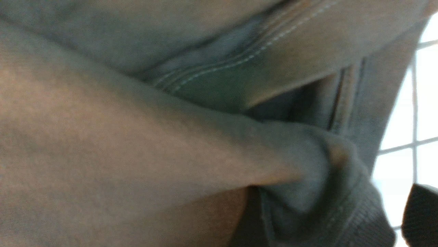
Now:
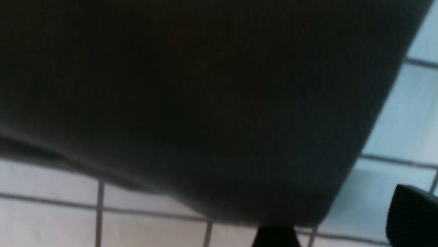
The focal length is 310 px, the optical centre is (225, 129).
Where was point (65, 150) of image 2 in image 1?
out of view
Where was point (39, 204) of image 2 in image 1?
out of view
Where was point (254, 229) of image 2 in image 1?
out of view
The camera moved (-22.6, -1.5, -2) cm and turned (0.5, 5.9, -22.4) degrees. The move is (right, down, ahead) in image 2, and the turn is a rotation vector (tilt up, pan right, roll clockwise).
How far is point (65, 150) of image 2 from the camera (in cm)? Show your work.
Same point in image 1: out of view, so can't triangulate
Estimated depth ≈ 11.6 cm
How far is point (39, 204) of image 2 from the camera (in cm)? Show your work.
Same point in image 1: out of view, so can't triangulate
Estimated depth ≈ 12.7 cm
